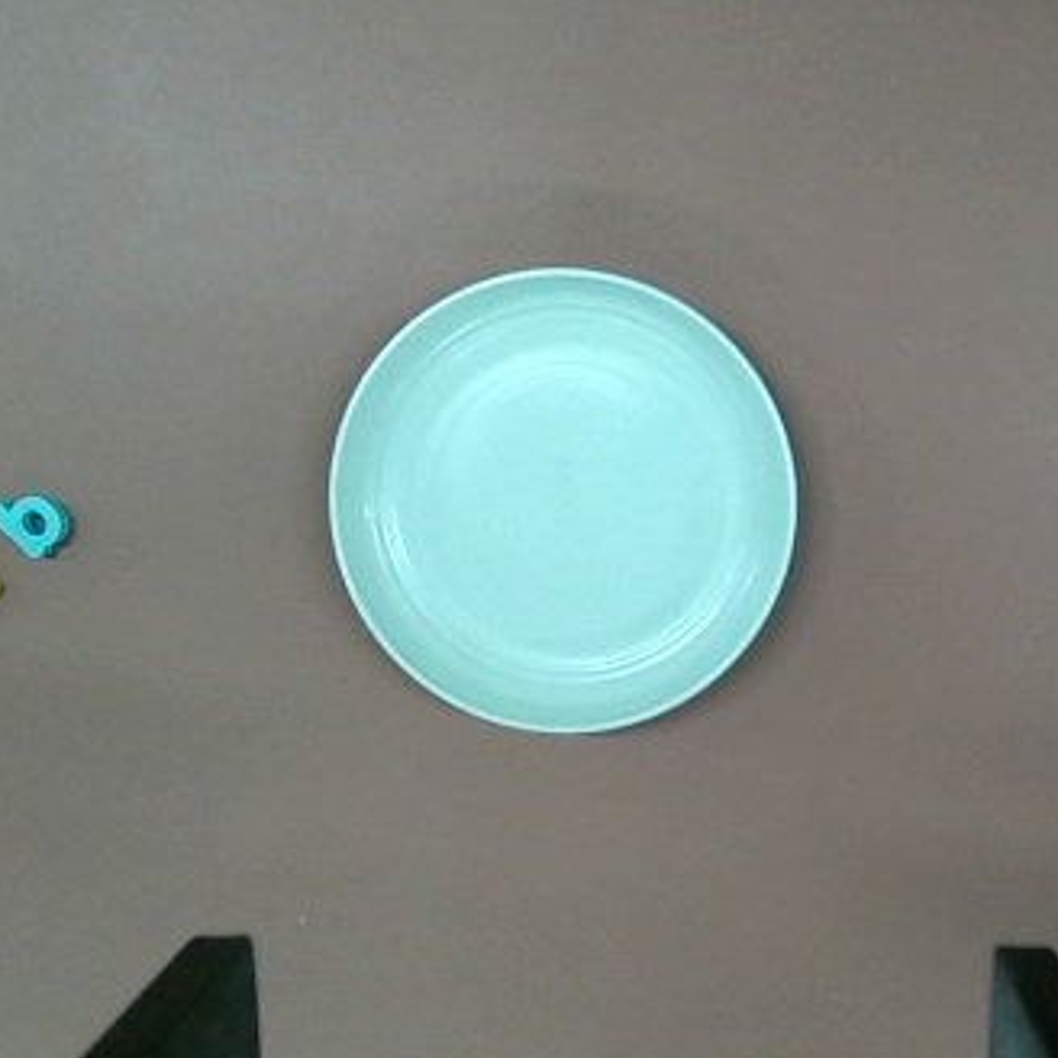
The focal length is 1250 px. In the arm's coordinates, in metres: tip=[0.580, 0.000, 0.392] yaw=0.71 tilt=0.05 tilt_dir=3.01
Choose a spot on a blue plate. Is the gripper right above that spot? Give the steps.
Blue plate: at (562, 472)
Going straight down, the gripper lands at: (715, 586)
Gap right in the picture ≈ -0.066 m
Gap up in the picture ≈ 0.050 m
Picture right, in the arm's axes = (cos(yaw), sin(yaw)) = (cos(0.71), sin(0.71)) = (0.758, 0.652)
Picture up, in the arm's axes = (-sin(yaw), cos(yaw)) = (-0.652, 0.758)
Move = gap right × picture right + gap up × picture up = -0.066 × (0.758, 0.652) + 0.050 × (-0.652, 0.758) = (-0.083, -0.005) m
New position = tip + move = (0.580, 0.000) + (-0.083, -0.005) = (0.497, -0.005) m
Distance to move = √((-0.083)² + (-0.005)²) = 0.083 m
Lined up (within 0.02 m)? 0.083 ≥ 0.02, so no
